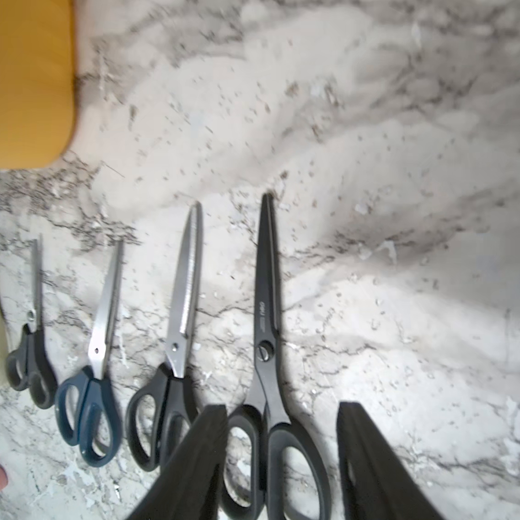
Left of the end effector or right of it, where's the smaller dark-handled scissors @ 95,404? My answer: left.
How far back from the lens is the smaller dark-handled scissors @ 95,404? It's about 8.9 in away.
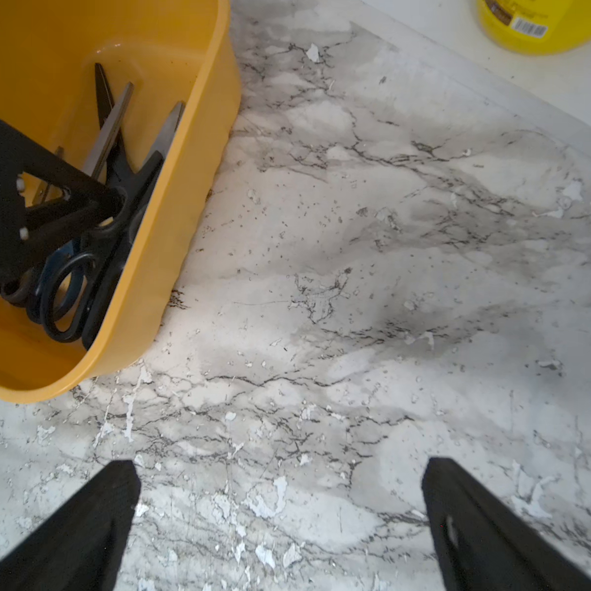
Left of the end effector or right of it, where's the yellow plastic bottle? My answer: right.
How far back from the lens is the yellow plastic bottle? It's about 6.5 in away.
